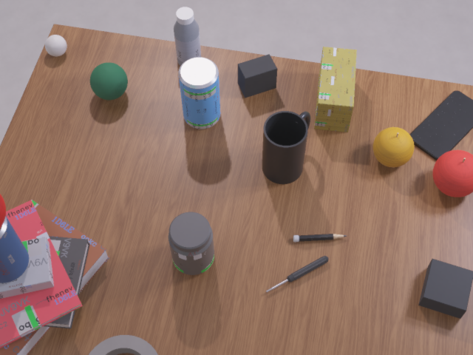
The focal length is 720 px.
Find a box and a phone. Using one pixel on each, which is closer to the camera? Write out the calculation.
Box: pixel (446, 288), depth: about 106.9 cm
Phone: pixel (445, 126), depth: about 125.2 cm
Compare the depths: 106.9 < 125.2
Answer: box
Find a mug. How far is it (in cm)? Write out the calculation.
Pixel: (284, 157)
Opposite edges: (284, 184), (287, 111)
Size in pixels = sqrt((287 - 284)^2 + (184 - 111)^2) = 73 px
Actual size: about 12.6 cm
Distance = focal length * actual size / size in pixels = 720 * 12.6 / 73 = 124.3 cm
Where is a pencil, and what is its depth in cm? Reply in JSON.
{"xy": [317, 237], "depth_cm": 114.1}
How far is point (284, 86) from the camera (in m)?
1.311
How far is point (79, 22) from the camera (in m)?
2.471
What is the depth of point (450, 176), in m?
1.138
